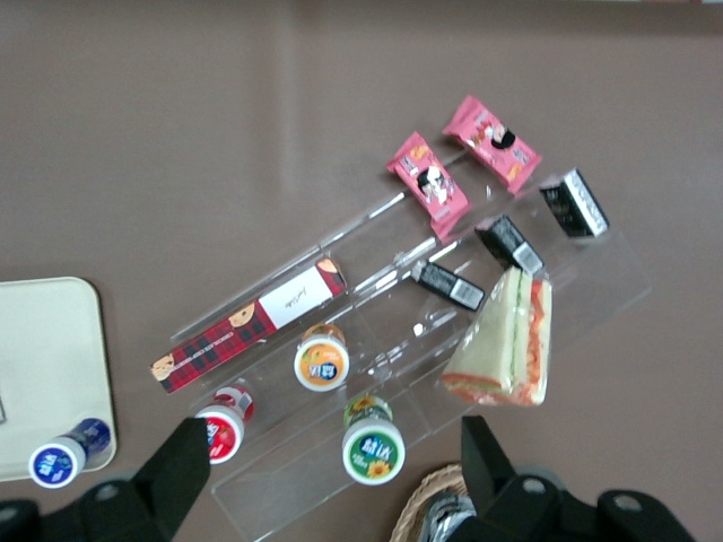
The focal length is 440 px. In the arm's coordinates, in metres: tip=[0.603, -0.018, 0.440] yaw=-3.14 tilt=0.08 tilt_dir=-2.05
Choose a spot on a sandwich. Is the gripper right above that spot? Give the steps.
Sandwich: at (505, 344)
Going straight down, the gripper lands at: (349, 291)
Error right in the picture ≈ 0.137 m
Error up in the picture ≈ -0.026 m
Picture right, in the arm's axes = (cos(yaw), sin(yaw)) = (cos(-3.14), sin(-3.14)) = (-1.000, -0.002)
Picture up, in the arm's axes = (-sin(yaw), cos(yaw)) = (0.002, -1.000)
Move = error right × picture right + error up × picture up = 0.137 × (-1.000, -0.002) + (-0.026) × (0.002, -1.000) = (-0.137, 0.026) m
Goal = tip + move = (0.603, -0.018) + (-0.137, 0.026) = (0.466, 0.008) m
Length of the move = √((-0.137)² + 0.026²) = 0.139 m
Lined up (within 0.02 m)? 0.139 ≥ 0.02, so no
